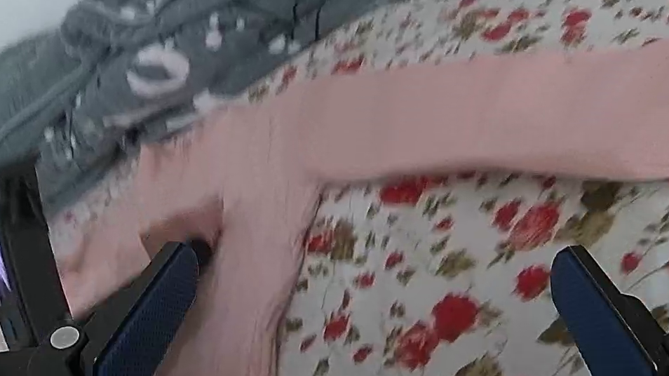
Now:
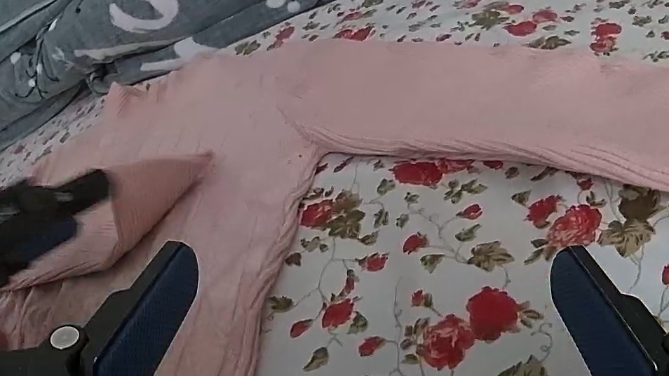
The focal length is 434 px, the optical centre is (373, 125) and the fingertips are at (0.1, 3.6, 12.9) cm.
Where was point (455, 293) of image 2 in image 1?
[423, 302]
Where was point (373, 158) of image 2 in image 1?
[364, 184]
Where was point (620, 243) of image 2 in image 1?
[578, 237]
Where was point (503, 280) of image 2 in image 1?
[466, 285]
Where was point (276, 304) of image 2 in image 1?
[290, 325]
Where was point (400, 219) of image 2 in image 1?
[384, 239]
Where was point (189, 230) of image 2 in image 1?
[217, 270]
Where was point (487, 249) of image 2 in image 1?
[453, 258]
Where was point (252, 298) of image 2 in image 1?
[267, 324]
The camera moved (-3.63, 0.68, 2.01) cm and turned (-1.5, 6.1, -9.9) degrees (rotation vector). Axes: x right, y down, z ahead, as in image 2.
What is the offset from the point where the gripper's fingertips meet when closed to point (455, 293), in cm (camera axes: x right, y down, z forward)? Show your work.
Same point in image 1: (423, 302)
Lens distortion: small
Corrected for the turn = (423, 302) rotated by (1.5, -6.1, 9.9) degrees = (347, 290)
Disparity in x = 347 − 455 = -108 px
Pixels from centre = 347 − 373 = -26 px
Depth = (focal length × move right − pixels from centre × move ahead) / disparity = (434 × (-3.63) − (-26) × 2.01) / (-108) = (-1575.42 − (-52.26)) / (-108) = -1523.16 / (-108) = 14.1 cm
Right of the camera ≈ 2.9 cm
Down from the camera ≈ 5.9 cm
Offset = (right, down, depth) − fingertips = (2.9, 5.9, 14.1) − (0.1, 3.6, 12.9) = (2.8, 2.3, 1.2) cm
Between the fingers? no
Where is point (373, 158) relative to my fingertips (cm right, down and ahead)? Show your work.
Same point in image 1: (364, 184)
Lens distortion: small
Corrected for the turn = (364, 184) rotated by (1.5, -6.1, 9.9) degrees = (309, 167)
Disparity in x = 309 − 373 = -64 px
Pixels from centre = 309 − 373 = -64 px
Depth = (focal length × move right − pixels from centre × move ahead) / disparity = (434 × (-3.63) − (-64) × 2.01) / (-64) = (-1575.42 − (-128.64)) / (-64) = -1446.78 / (-64) = 22.6 cm
Right of the camera = (x − centre x) × depth / focal length = (373 − 373) × 22.6 / 434 = 0.0 cm
Down from the camera = (y − centre y) × depth / focal length = (158 − 125) × 22.6 / 434 = 1.7 cm
Offset = (right, down, depth) − fingertips = (0.0, 1.7, 22.6) − (0.1, 3.6, 12.9) = (-0.1, -1.9, 9.7) cm
Between the fingers? no
